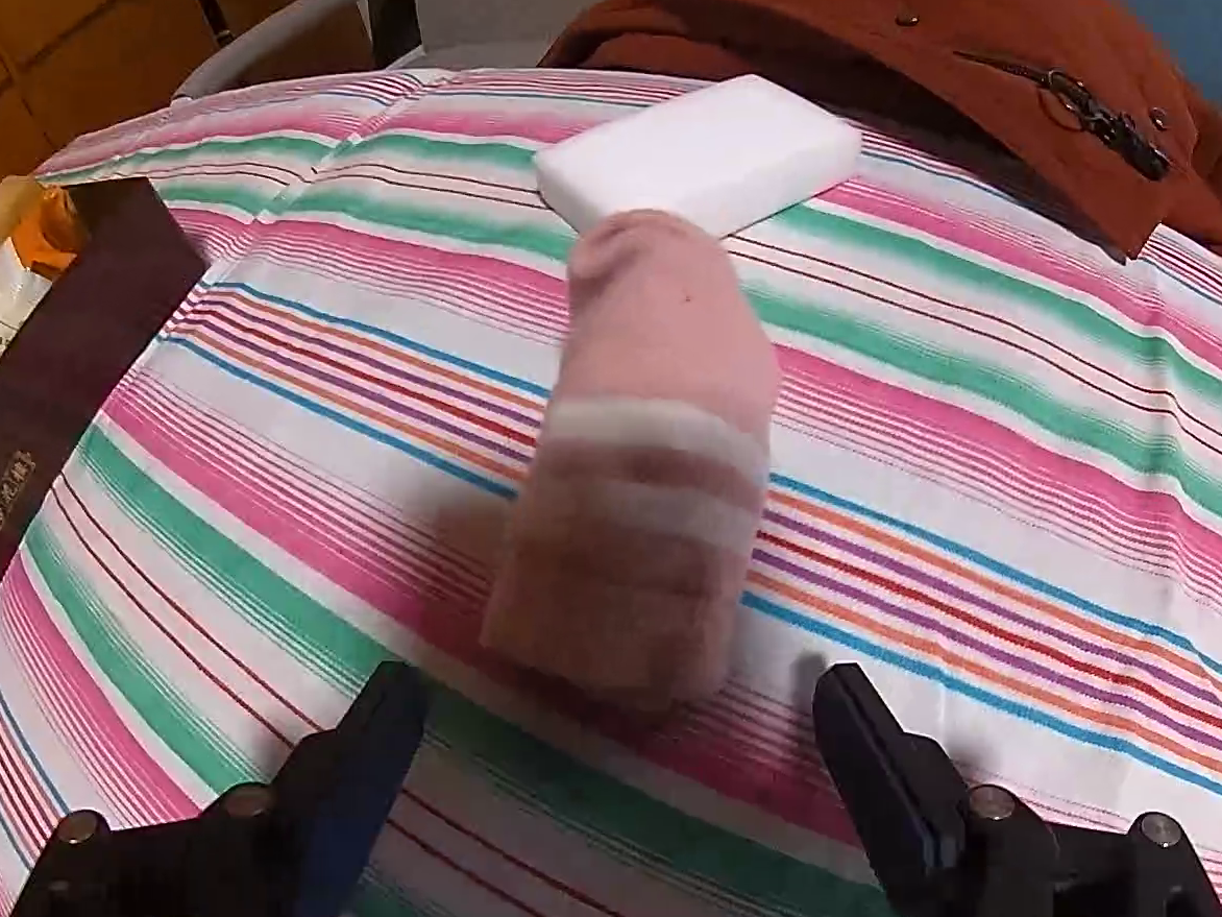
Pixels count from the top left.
What's the pink striped cloth's width?
A. 2.7 centimetres
B. 4.3 centimetres
B

What is the distance between the camera and the pink striped cloth?
A. 17.1 centimetres
B. 11.3 centimetres
B

